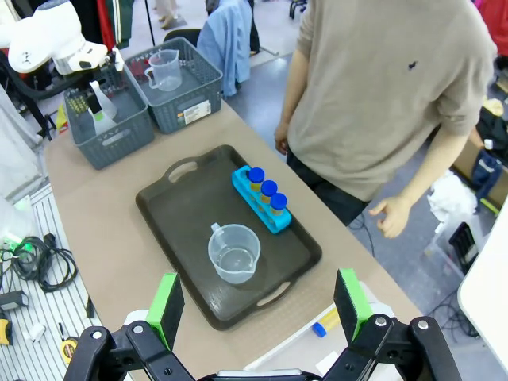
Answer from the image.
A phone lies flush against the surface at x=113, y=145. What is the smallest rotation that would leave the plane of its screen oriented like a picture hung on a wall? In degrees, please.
5
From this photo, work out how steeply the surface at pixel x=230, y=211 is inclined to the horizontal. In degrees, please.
0
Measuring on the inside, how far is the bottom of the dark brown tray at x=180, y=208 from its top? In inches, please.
0.9
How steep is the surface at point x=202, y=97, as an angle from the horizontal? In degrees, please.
85
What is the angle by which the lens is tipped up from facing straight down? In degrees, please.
31
